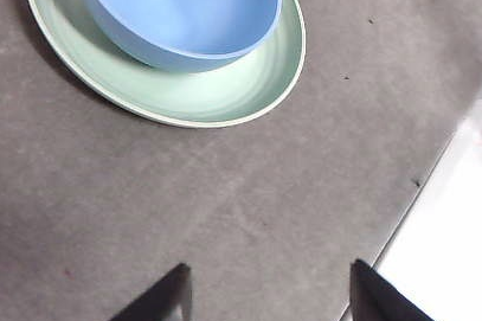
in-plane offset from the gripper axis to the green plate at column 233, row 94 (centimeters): left by 3.0 / down by 2.9
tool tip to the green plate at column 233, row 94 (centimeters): 28.0
